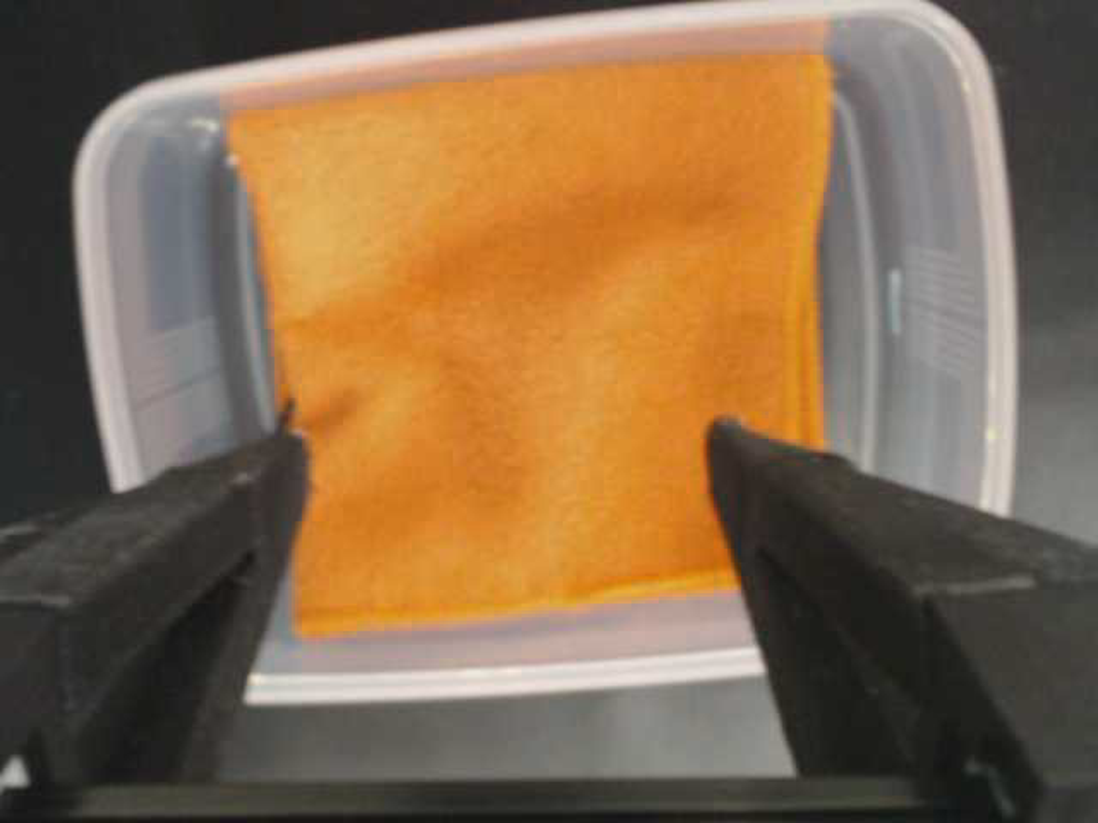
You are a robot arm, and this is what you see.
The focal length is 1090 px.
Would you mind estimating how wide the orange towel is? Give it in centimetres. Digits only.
14.8

